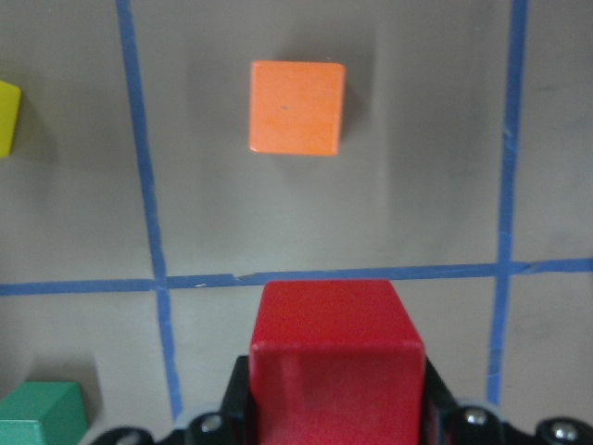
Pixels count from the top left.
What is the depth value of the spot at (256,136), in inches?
9.4 inches
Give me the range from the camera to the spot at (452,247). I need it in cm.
29.8 centimeters
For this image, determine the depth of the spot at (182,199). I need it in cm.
30.2 centimeters
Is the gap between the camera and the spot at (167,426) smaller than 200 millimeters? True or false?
False
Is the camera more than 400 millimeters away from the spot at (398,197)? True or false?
False
